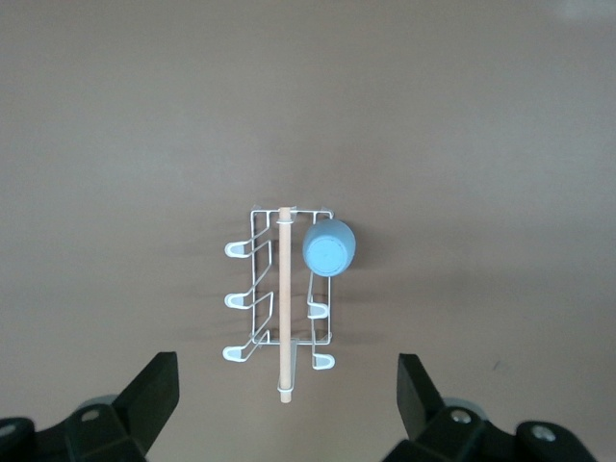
Quick check: how far is the spot at pixel (537, 96) from the spot at pixel (146, 22)? Answer in centimetres. Tell me briefly.
Estimated: 64 cm.
How far off is the spot at pixel (79, 251) from whoever took this picture? Answer in centimetres. Tell me briefly.
63 cm, roughly.
Which is closer: the spot at pixel (17, 188), the spot at pixel (100, 439)? Tell me briefly.
Should be the spot at pixel (100, 439).
